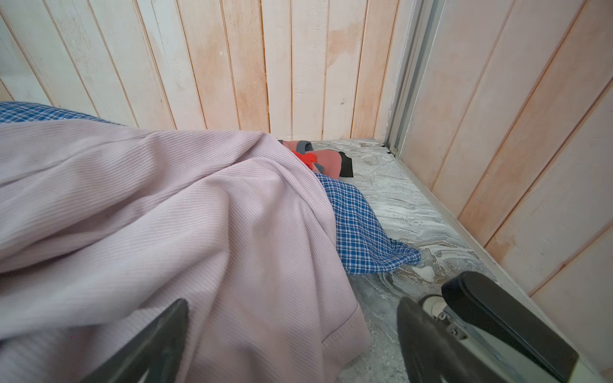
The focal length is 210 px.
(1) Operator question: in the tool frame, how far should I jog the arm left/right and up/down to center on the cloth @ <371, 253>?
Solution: 7.6 centimeters to the right and 5.6 centimeters down.
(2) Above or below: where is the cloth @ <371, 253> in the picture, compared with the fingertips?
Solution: Above.
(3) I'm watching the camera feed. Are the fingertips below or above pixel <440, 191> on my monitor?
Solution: Below.
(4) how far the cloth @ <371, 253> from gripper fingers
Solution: About 13.2 centimeters.
